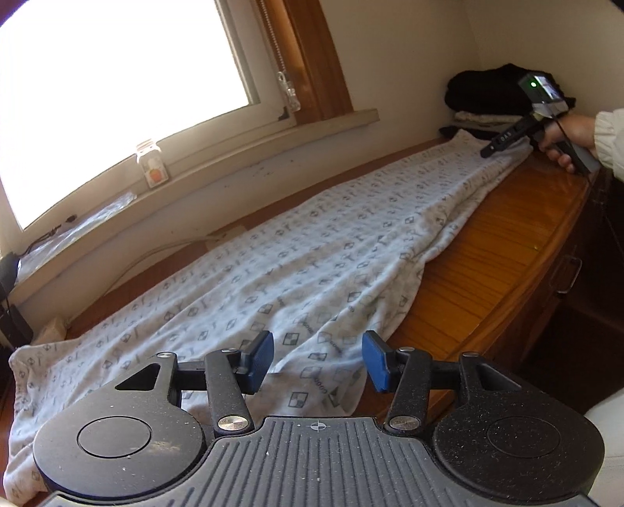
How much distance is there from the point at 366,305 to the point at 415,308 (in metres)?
0.042

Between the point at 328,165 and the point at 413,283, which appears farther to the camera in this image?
the point at 328,165

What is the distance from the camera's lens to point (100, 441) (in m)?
0.042

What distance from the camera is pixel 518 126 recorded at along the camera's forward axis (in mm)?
329

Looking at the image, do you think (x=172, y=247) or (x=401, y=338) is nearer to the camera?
(x=401, y=338)

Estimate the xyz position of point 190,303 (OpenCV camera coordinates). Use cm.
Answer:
(-13.4, 3.8, 28.1)

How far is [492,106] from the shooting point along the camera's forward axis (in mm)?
535

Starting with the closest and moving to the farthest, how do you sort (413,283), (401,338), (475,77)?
(401,338) → (413,283) → (475,77)

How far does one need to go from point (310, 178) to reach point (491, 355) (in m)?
0.444

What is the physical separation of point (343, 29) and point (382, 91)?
0.162m

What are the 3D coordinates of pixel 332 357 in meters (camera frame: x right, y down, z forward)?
(0.008, 0.053, 0.163)

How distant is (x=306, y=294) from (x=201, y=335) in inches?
3.81

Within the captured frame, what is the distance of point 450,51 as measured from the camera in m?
0.583

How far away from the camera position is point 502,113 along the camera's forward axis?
52.3cm

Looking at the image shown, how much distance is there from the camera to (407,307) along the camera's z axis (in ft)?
0.651

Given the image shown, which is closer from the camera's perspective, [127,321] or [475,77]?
[127,321]

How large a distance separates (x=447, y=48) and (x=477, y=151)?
39.9cm

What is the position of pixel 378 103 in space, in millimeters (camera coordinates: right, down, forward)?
(127, -348, 542)

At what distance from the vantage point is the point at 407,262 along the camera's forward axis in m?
0.221

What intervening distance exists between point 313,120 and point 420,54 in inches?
13.96

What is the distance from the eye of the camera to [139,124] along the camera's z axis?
1.432ft

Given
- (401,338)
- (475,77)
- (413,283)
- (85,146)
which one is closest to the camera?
(401,338)

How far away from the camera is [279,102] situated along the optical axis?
537mm
